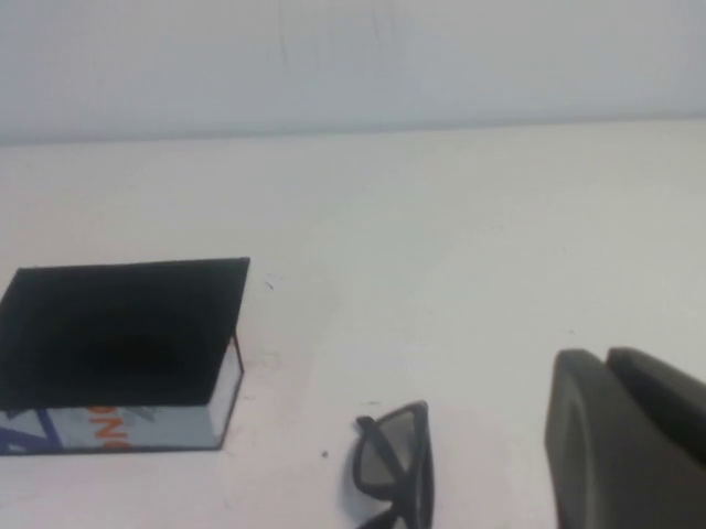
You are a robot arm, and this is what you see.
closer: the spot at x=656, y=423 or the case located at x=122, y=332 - The spot at x=656, y=423.
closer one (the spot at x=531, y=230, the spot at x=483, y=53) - The spot at x=531, y=230.
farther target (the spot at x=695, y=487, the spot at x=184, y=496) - The spot at x=184, y=496.
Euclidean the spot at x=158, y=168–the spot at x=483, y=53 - 14.1 inches.
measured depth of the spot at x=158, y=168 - 28.7 inches.
